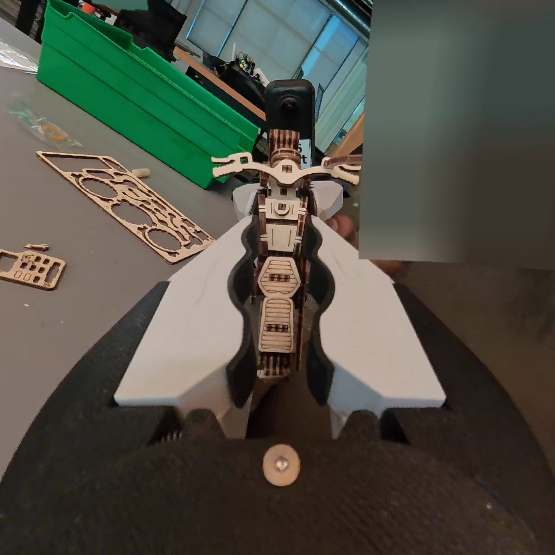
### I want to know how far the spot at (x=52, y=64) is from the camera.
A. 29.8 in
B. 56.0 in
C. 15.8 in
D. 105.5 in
C

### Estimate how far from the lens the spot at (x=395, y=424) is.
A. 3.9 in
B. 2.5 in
B

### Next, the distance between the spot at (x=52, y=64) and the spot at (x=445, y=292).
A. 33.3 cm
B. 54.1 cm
B

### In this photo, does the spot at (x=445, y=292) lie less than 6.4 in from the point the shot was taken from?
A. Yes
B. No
B

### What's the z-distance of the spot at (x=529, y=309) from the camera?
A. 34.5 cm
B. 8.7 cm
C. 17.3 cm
C

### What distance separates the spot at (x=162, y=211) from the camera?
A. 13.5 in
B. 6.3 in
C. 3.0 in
A

